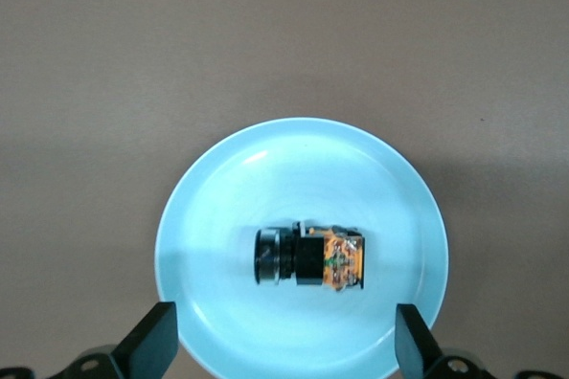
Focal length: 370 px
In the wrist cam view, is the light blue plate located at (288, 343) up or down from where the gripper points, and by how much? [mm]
54 down

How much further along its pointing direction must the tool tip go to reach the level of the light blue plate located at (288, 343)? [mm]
83

